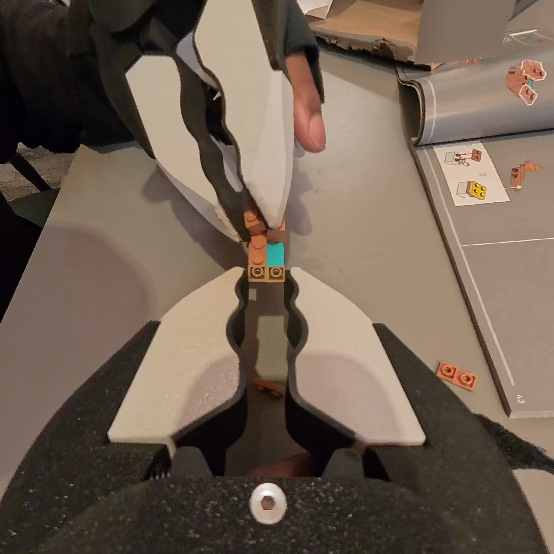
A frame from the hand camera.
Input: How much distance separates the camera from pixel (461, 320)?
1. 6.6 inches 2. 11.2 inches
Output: 1.
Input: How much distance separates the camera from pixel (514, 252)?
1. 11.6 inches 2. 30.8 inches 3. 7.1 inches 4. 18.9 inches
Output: 3.
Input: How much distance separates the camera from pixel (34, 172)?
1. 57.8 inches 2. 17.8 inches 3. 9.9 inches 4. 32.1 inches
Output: 4.
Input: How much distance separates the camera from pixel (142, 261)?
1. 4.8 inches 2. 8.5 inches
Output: 2.
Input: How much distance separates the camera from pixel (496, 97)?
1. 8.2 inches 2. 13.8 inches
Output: 1.
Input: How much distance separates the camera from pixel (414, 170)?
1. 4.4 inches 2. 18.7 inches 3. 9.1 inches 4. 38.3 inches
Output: 3.
